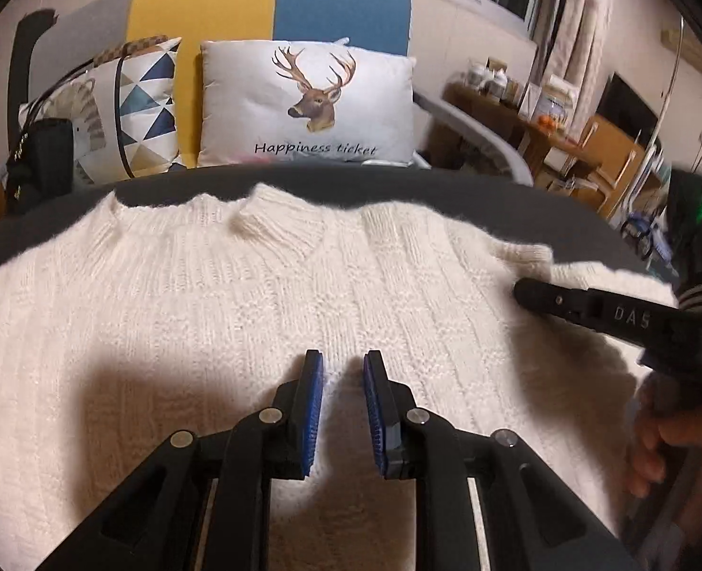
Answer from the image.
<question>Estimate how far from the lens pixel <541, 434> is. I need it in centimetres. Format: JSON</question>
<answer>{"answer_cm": 10.9}</answer>
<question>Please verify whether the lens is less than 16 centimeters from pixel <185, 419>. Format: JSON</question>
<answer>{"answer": true}</answer>
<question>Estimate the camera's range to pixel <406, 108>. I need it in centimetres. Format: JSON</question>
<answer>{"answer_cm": 60.9}</answer>
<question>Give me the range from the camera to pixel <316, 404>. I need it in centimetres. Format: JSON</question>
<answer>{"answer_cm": 9.2}</answer>
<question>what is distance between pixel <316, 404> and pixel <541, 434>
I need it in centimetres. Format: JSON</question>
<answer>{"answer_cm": 11.4}</answer>
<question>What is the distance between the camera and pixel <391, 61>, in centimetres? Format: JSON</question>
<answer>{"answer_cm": 54.5}</answer>
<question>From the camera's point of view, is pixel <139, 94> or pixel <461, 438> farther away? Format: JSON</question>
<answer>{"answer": "pixel <139, 94>"}</answer>
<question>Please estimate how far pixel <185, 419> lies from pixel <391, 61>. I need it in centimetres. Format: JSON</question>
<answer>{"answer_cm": 76.5}</answer>
